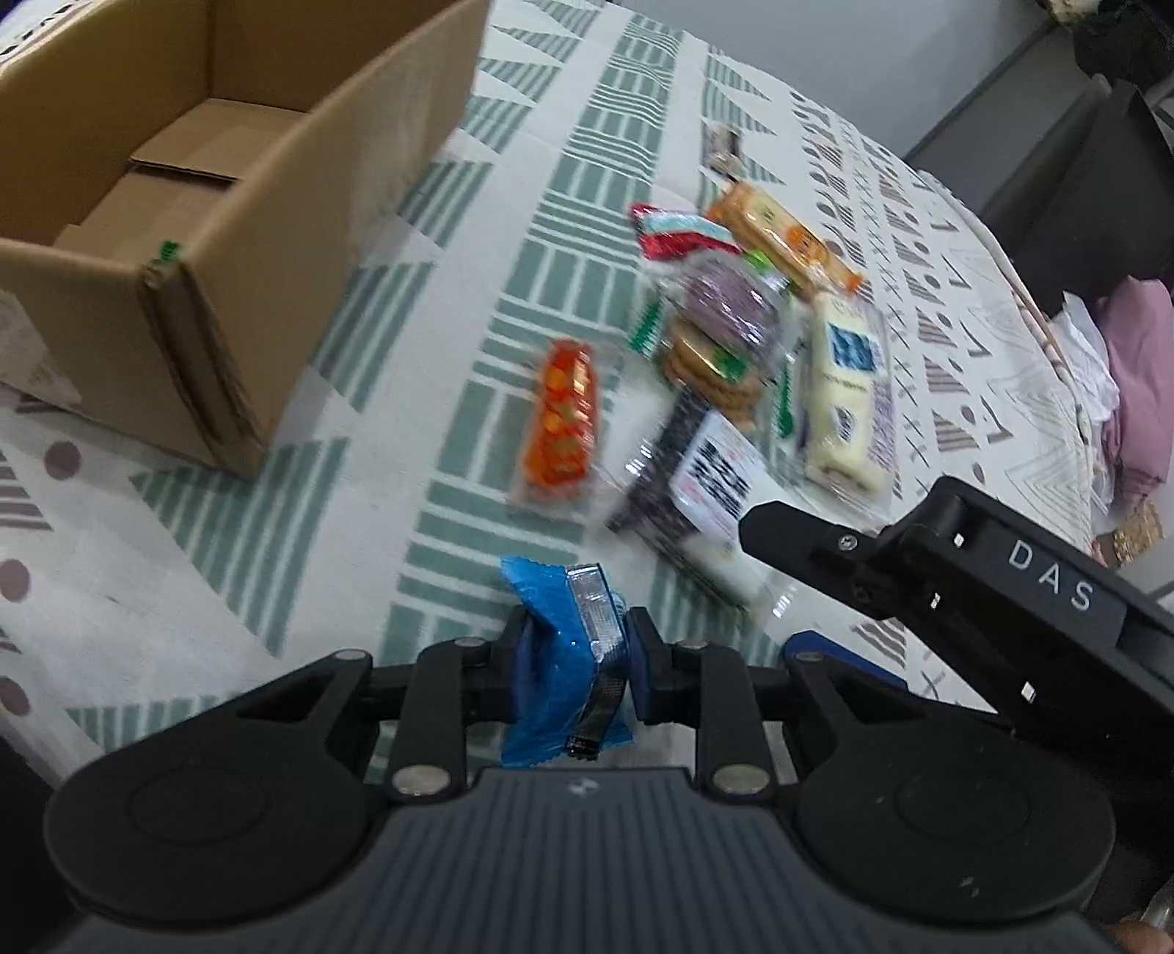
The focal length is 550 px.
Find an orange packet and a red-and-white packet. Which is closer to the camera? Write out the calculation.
Orange packet: pixel (562, 426), depth ≈ 17.0 cm
Red-and-white packet: pixel (676, 232), depth ≈ 24.4 cm
Comparison: 17.0 < 24.4
Closer to the camera: orange packet
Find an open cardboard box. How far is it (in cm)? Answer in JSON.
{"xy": [213, 221], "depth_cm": 6.9}
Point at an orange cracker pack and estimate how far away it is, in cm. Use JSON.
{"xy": [786, 235], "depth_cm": 27.0}
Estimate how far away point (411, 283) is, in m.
0.192
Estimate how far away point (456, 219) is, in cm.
21.3
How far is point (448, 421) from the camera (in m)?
0.179
